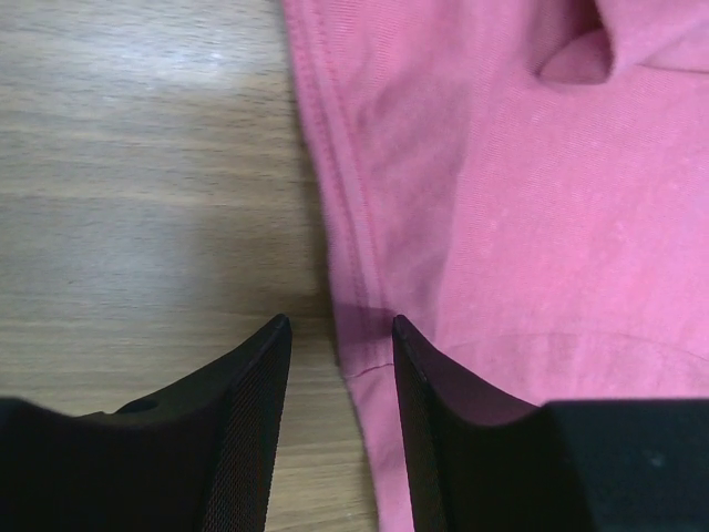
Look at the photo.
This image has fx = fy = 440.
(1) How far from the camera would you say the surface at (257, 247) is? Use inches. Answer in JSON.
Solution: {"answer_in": 5.6}
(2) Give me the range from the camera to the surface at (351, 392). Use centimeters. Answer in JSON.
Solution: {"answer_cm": 16.8}
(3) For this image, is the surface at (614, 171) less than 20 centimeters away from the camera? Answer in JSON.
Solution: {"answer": true}
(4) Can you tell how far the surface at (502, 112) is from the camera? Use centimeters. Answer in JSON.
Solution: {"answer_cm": 14.5}
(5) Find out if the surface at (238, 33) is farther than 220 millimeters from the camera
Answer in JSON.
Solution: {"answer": false}
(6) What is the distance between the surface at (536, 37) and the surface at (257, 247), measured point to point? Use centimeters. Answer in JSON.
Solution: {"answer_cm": 11.3}
